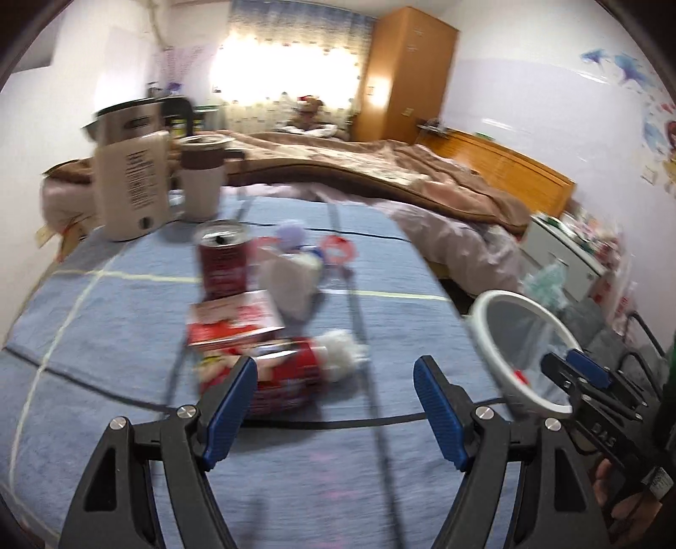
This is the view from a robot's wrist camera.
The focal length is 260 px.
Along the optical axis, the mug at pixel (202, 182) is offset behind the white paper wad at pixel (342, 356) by 15.0 centimetres.
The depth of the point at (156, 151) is 28.0 centimetres.
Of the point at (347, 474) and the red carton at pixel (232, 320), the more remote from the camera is the red carton at pixel (232, 320).
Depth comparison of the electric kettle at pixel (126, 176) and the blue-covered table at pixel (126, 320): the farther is the electric kettle.
